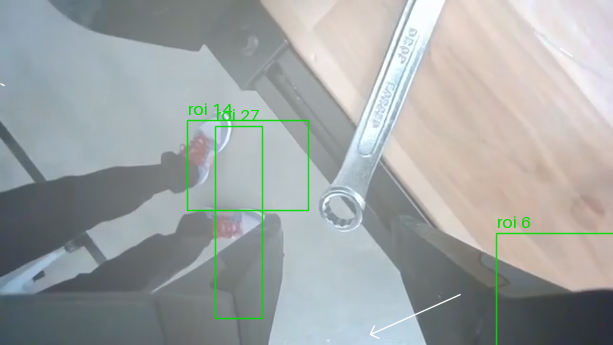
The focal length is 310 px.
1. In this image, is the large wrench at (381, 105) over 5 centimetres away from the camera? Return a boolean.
true
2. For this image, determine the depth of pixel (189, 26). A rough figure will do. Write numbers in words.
nine centimetres
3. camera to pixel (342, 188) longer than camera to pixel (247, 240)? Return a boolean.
true
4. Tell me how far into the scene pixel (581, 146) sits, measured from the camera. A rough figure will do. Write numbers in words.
eight centimetres
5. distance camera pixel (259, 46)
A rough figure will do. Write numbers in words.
ten centimetres
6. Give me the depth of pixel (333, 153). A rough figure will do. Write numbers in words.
eleven centimetres
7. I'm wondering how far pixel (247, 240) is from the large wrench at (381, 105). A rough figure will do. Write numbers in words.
six centimetres
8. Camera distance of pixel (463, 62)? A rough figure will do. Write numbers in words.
nine centimetres
